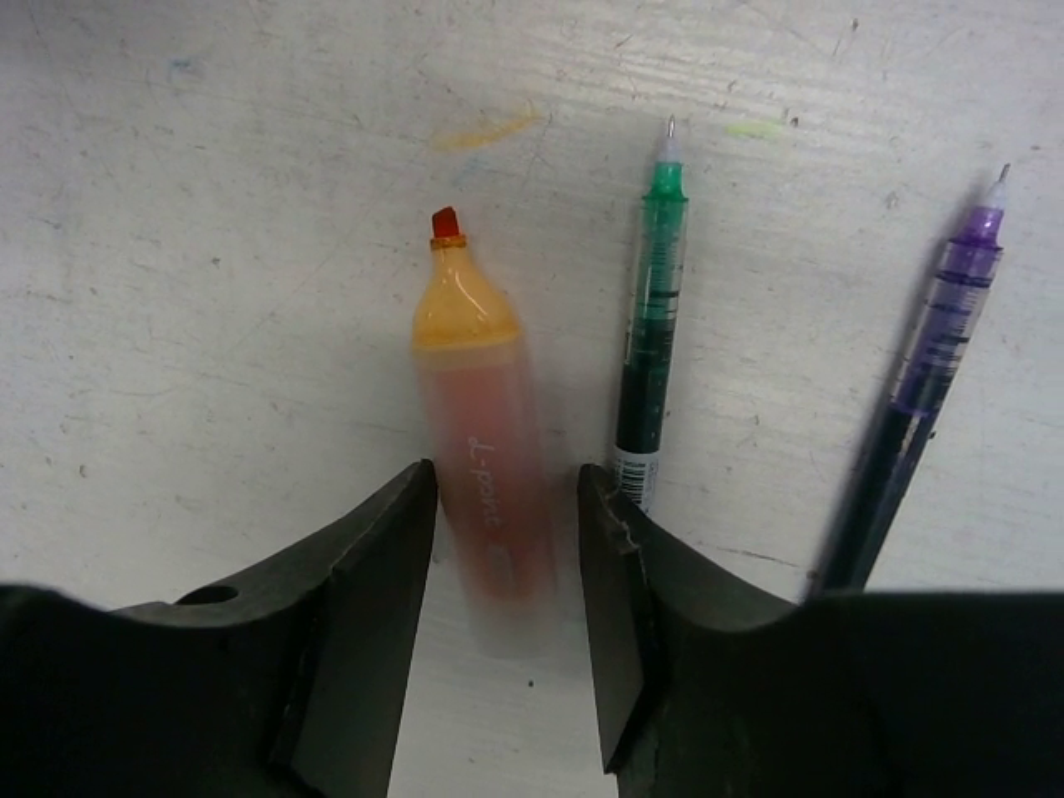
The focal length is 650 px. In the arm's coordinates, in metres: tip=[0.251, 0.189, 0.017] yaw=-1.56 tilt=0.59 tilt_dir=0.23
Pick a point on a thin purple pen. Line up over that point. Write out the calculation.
Thin purple pen: pixel (940, 366)
Where the gripper would land: (505, 481)
Gap right in the image ~ 0.086 m
Gap up in the image ~ 0.032 m
Image right, in the arm's axes = (cos(yaw), sin(yaw)) = (cos(-1.56), sin(-1.56)) = (0.011, -1.000)
Image up, in the arm's axes = (-sin(yaw), cos(yaw)) = (1.000, 0.011)
Move = gap right * image right + gap up * image up = 0.086 * (0.011, -1.000) + 0.032 * (1.000, 0.011) = (0.033, -0.086) m
New position = tip + move = (0.251, 0.189) + (0.033, -0.086) = (0.284, 0.103) m
Length of the move = sqrt(0.033**2 + (-0.086)**2) = 0.092 m
Lined up before the move (within 0.02 m)? 0.092 >= 0.02, so no
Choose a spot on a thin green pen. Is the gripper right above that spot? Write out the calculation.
Thin green pen: pixel (649, 333)
Where the gripper would land: (505, 481)
Gap right in the image ~ 0.030 m
Gap up in the image ~ 0.037 m
Image right, in the arm's axes = (cos(yaw), sin(yaw)) = (cos(-1.56), sin(-1.56)) = (0.011, -1.000)
Image up, in the arm's axes = (-sin(yaw), cos(yaw)) = (1.000, 0.011)
Move = gap right * image right + gap up * image up = 0.030 * (0.011, -1.000) + 0.037 * (1.000, 0.011) = (0.037, -0.030) m
New position = tip + move = (0.251, 0.189) + (0.037, -0.030) = (0.288, 0.159) m
Length of the move = sqrt(0.037**2 + (-0.030)**2) = 0.048 m
Lined up (within 0.02 m)? 0.048 >= 0.02, so no
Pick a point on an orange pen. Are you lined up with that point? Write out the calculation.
Orange pen: pixel (482, 434)
Where the gripper would land: (505, 481)
Gap right in the image ~ -0.003 m
Gap up in the image ~ 0.014 m
Image right, in the arm's axes = (cos(yaw), sin(yaw)) = (cos(-1.56), sin(-1.56)) = (0.011, -1.000)
Image up, in the arm's axes = (-sin(yaw), cos(yaw)) = (1.000, 0.011)
Move = gap right * image right + gap up * image up = -0.003 * (0.011, -1.000) + 0.014 * (1.000, 0.011) = (0.014, 0.003) m
New position = tip + move = (0.251, 0.189) + (0.014, 0.003) = (0.265, 0.192) m
Length of the move = sqrt(0.014**2 + 0.003**2) = 0.014 m
Lined up (within 0.02 m)? 0.014 < 0.02, so yes
